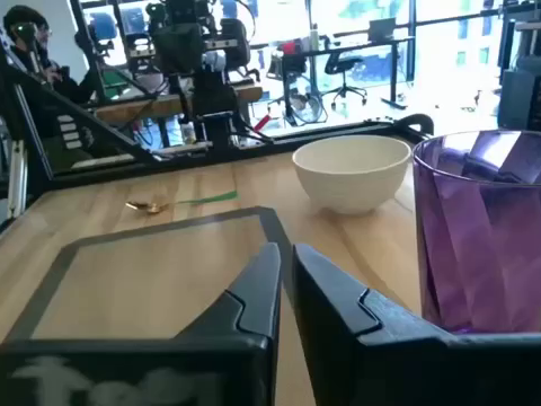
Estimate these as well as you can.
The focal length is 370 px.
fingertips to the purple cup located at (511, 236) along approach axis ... 6 cm
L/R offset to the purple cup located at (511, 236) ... 11 cm right
